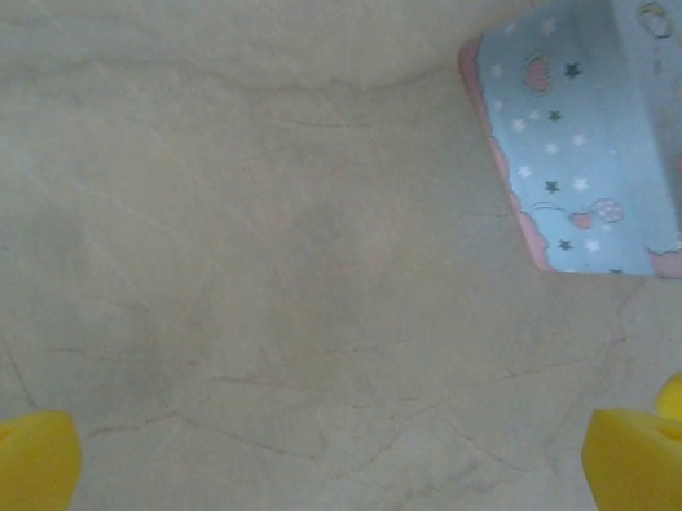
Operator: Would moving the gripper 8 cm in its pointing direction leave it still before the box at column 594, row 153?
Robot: Yep.
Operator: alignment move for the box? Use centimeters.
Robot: 10.7 cm right / 1.6 cm up.
